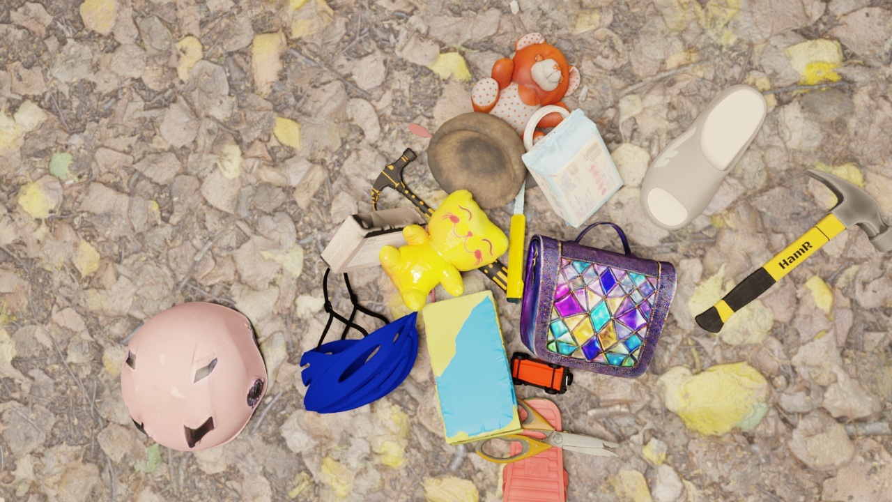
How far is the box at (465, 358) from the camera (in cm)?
100.2
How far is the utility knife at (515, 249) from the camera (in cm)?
102.6
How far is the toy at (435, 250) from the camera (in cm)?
99.7
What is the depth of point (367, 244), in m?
0.96
